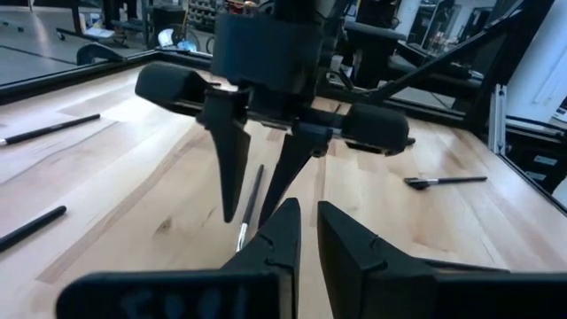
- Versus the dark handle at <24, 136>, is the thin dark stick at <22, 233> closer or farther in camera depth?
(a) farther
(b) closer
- b
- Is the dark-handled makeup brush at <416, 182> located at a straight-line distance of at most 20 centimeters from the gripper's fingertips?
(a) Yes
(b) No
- b
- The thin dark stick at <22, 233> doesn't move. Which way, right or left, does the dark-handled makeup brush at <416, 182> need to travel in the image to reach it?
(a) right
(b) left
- b
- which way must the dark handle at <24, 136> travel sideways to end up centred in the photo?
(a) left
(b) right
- b
